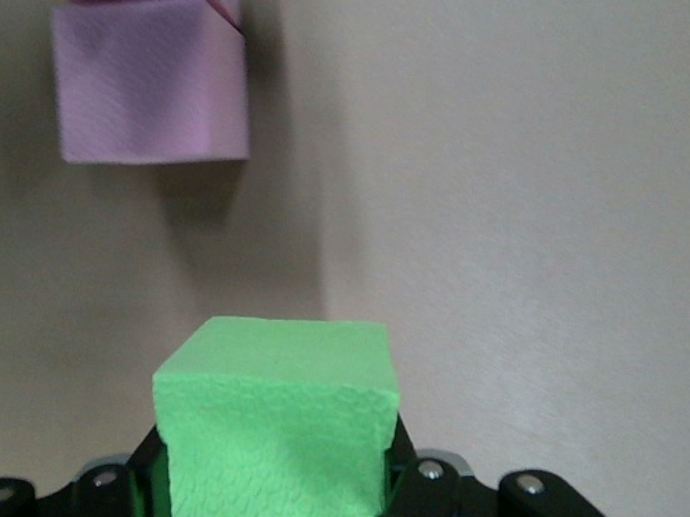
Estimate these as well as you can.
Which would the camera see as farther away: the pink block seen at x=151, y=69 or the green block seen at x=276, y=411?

the pink block

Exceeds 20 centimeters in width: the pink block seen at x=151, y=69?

no

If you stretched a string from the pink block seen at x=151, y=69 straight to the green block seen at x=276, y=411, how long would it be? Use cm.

14.0 centimeters

